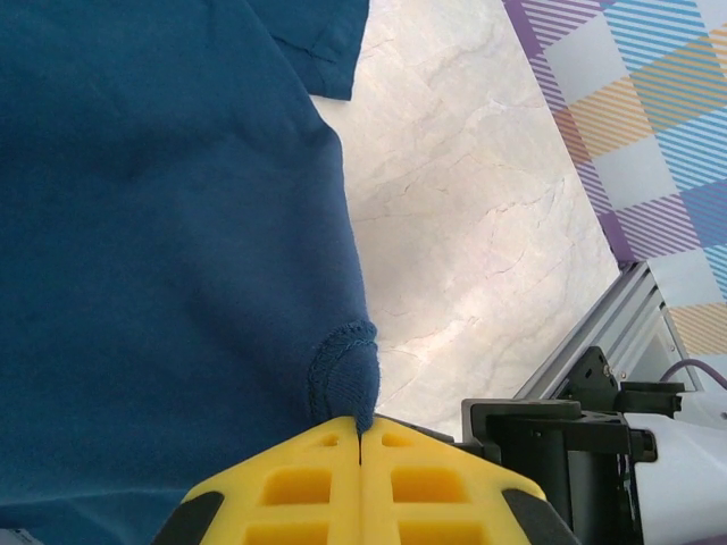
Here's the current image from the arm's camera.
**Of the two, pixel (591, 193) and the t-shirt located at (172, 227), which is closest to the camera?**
That's the t-shirt located at (172, 227).

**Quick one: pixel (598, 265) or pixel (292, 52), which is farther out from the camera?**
pixel (598, 265)

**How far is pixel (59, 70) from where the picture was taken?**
Pixel (59, 70) sits about 265 mm away.

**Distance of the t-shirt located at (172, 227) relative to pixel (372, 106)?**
That's roughly 242 mm.

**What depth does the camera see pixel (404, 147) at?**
442 mm, roughly.

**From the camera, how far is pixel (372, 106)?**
Approximately 428 mm.

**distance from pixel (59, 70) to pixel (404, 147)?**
I get 287 mm.

